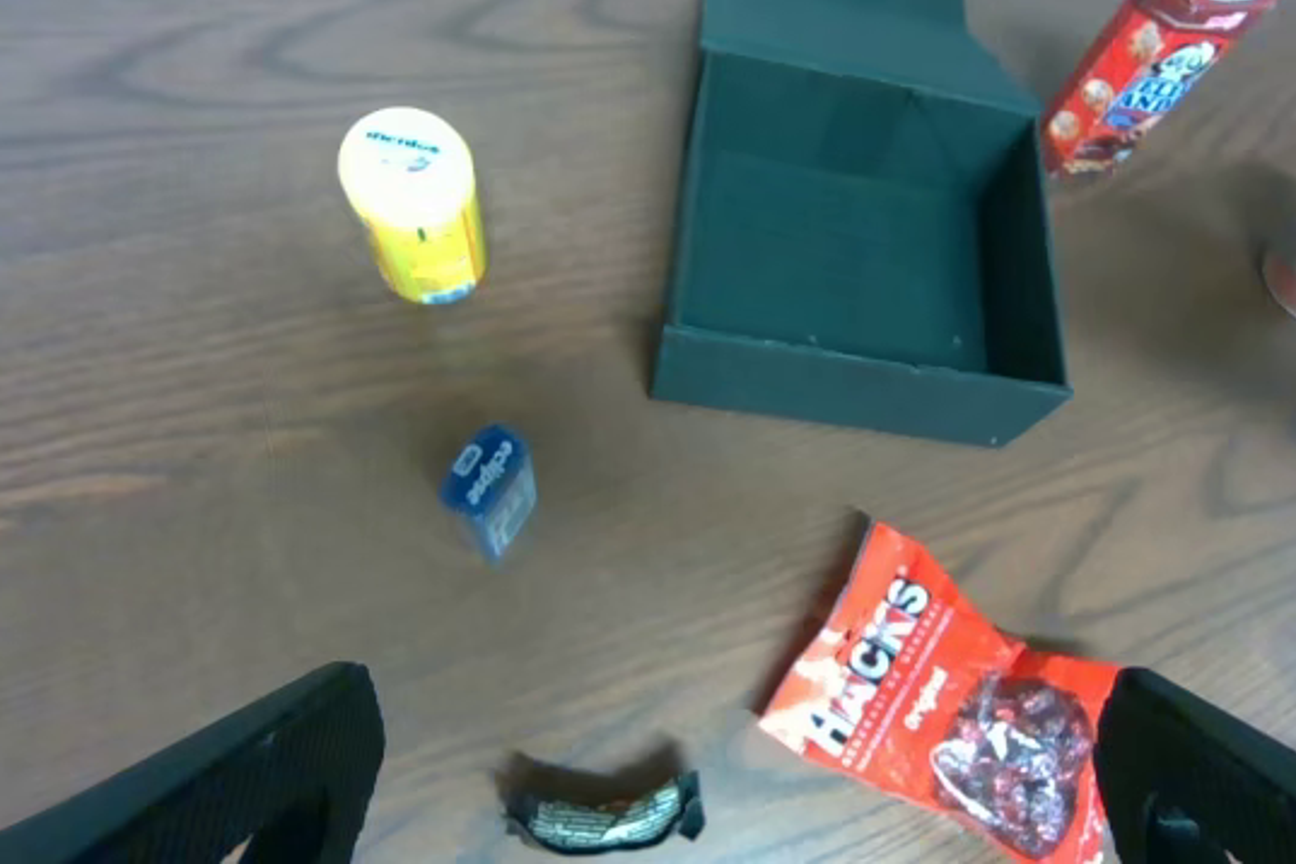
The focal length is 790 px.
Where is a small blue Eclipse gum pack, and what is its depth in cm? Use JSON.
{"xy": [488, 488], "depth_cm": 31.1}
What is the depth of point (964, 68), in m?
0.47
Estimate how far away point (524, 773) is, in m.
0.34
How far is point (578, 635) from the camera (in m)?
0.37
